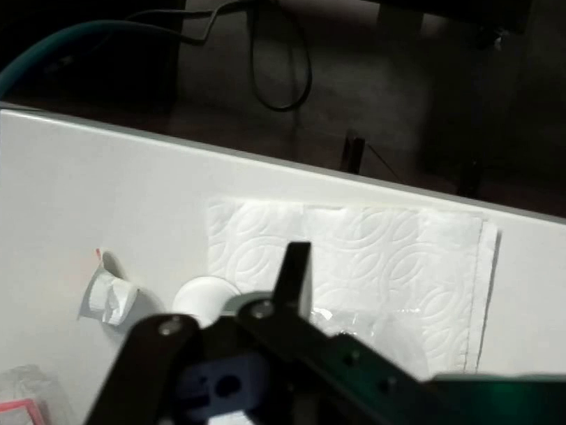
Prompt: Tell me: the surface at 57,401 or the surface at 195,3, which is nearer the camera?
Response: the surface at 57,401

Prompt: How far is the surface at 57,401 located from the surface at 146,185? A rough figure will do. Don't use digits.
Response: sixteen centimetres

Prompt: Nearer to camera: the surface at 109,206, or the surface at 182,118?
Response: the surface at 109,206

